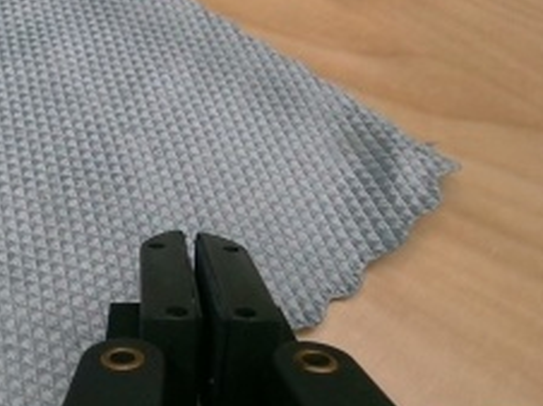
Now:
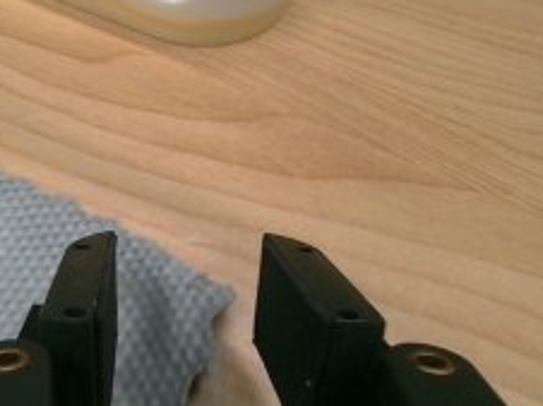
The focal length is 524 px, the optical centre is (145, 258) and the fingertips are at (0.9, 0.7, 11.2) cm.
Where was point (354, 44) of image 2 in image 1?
out of view
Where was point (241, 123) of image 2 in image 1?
[379, 59]
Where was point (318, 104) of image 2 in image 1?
[457, 50]
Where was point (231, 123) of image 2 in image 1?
[369, 57]
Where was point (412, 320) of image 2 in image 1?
out of view
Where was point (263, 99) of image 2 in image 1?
[401, 39]
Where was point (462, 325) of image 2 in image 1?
out of view
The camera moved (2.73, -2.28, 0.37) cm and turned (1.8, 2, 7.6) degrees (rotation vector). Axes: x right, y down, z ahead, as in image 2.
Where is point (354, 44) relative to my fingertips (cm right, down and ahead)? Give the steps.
Same point in image 1: out of view, so can't triangulate
Depth: about 17.2 cm
Right of the camera = (x - centre x) * depth / focal length = (354 - 145) * 17.2 / 524 = 6.9 cm
Down from the camera = (y - centre y) * depth / focal length = (44 - 258) * 17.2 / 524 = -7.0 cm
From the fingertips = (right, down, depth) - fingertips = (6.9, -7.0, 17.2) - (0.9, 0.7, 11.2) = (6.0, -7.7, 6.0) cm
Is that point where the fingertips would close? no
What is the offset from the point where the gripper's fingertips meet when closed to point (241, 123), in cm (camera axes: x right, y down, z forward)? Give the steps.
Same point in image 1: (379, 59)
Lens distortion: small
Corrected for the turn = (379, 59) rotated by (-1.8, -2, -7.6) degrees = (328, 53)
Disparity in x = 328 - 241 = 87 px
Pixels from centre = 328 - 145 = 183 px
Depth = (focal length * move right - pixels from centre * move ahead) / disparity = (524 * 2.73 - 183 * 0.37) / 87 = (1430.52 - 67.71) / 87 = 1362.81 / 87 = 15.7 cm
Right of the camera = (x - centre x) * depth / focal length = (241 - 145) * 15.7 / 524 = 2.9 cm
Down from the camera = (y - centre y) * depth / focal length = (123 - 258) * 15.7 / 524 = -4.0 cm
From the fingertips = (right, down, depth) - fingertips = (2.9, -4.0, 15.7) - (0.9, 0.7, 11.2) = (2.0, -4.7, 4.5) cm
Is that point where the fingertips would close? no
